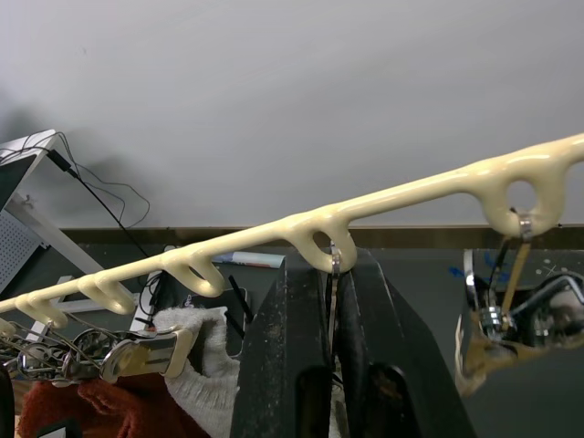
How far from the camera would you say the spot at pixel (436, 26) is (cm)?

62.1

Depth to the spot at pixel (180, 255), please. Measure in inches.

3.6

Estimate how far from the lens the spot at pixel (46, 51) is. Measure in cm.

84.5

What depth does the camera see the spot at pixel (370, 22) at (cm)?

64.0

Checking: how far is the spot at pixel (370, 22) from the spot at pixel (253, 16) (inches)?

8.7

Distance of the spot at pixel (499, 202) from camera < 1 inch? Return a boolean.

False

